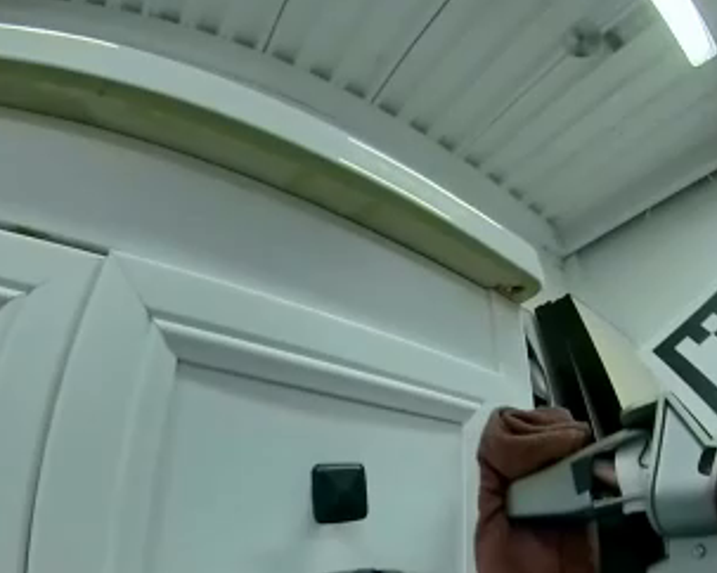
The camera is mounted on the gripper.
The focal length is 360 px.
From the camera's point of view, is the cloth @ (531, 557) more than 10 cm away?
Answer: Yes.
How much farther than the knob @ (339, 493) is point (500, 237) from the camera? I need it in cm. Tell me briefly.
Answer: Just about 18 cm.
How far is point (651, 325) located from the cloth @ (531, 557)? I need it in cm. Tell me briefly.
Answer: approx 276 cm
